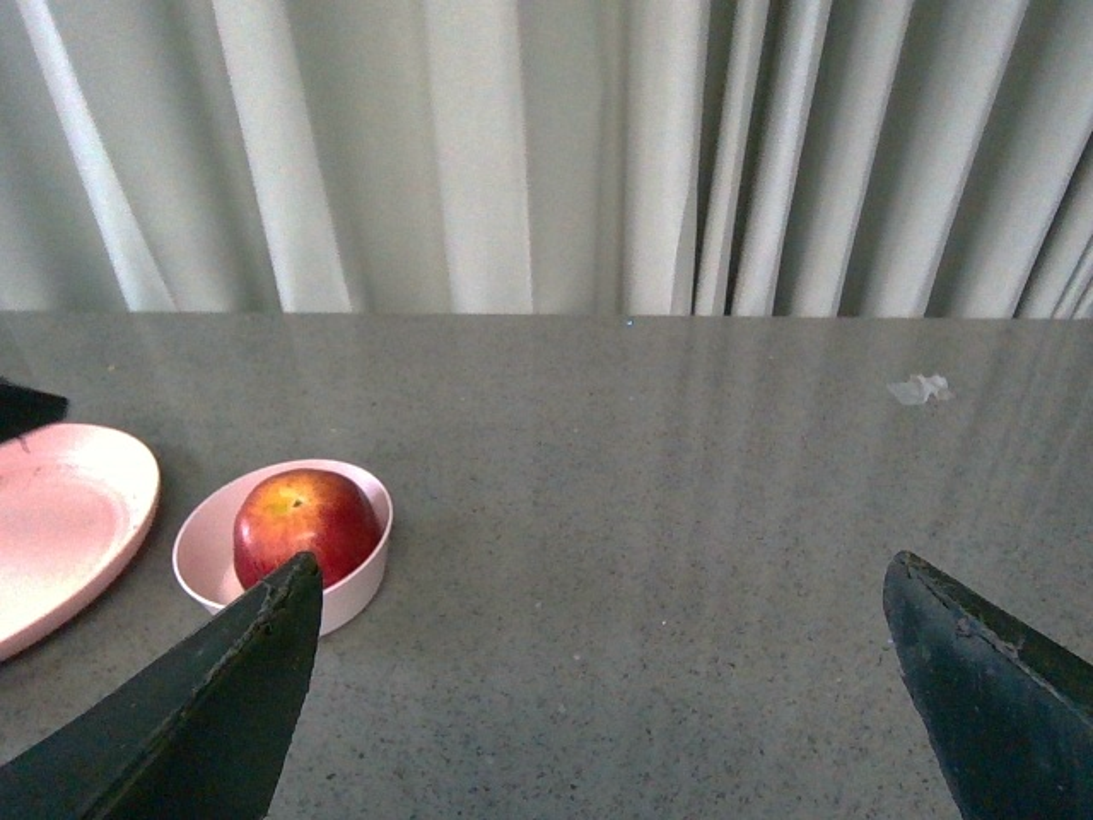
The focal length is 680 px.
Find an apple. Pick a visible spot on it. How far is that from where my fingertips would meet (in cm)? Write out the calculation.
Where the fingertips would meet: at (600, 571), depth ~ 10.0 cm
Apple: at (304, 508), depth ~ 36.0 cm
Ahead = object depth - fingertip depth = 36.0 - 10.0 = 26.0 cm
Right of the fingertips ~ -13.6 cm
Down from the fingertips ~ 2.5 cm
Total distance = sqrt(ahead**2 + right**2 + down**2) = sqrt(26.0**2 + (-13.6)**2 + 2.5**2) = 29.4 cm
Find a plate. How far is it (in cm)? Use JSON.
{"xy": [77, 482], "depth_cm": 48.8}
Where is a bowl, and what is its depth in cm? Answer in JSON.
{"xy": [202, 564], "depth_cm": 38.6}
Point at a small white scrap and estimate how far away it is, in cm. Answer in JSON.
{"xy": [916, 392], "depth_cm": 59.3}
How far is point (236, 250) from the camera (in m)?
0.747
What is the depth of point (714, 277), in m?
0.686
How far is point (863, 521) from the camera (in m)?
0.451
